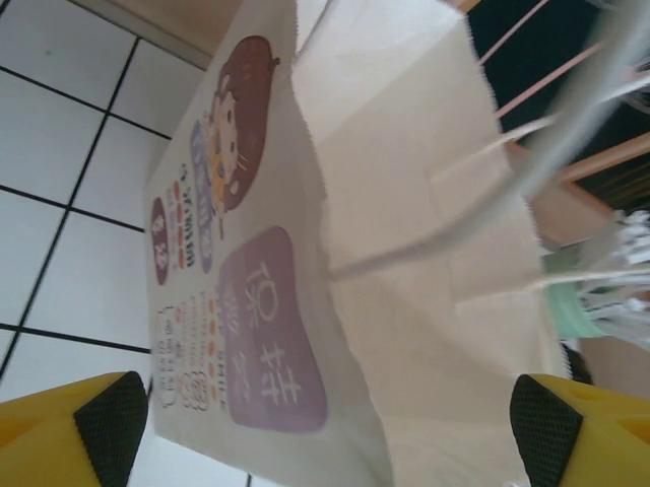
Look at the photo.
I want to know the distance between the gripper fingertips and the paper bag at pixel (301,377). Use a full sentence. Distance from the claw tips to the paper bag at pixel (301,377) is estimated at 4.1 cm.
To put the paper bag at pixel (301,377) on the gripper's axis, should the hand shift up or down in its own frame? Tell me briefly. Move the gripper down.
